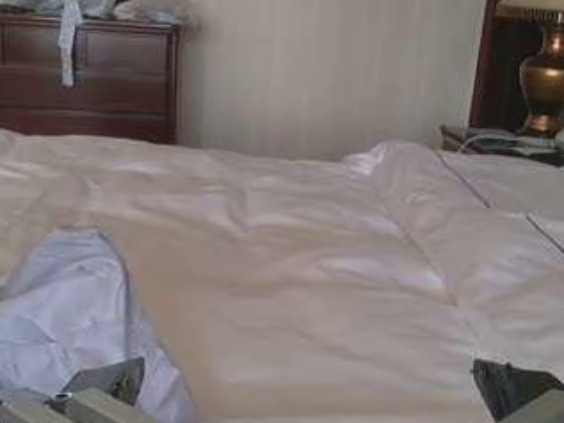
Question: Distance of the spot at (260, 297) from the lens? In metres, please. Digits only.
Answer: 0.86

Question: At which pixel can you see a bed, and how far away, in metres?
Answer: (305, 260), 0.99 metres

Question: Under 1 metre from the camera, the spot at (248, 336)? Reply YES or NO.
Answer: YES.

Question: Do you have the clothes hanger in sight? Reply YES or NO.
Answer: NO.

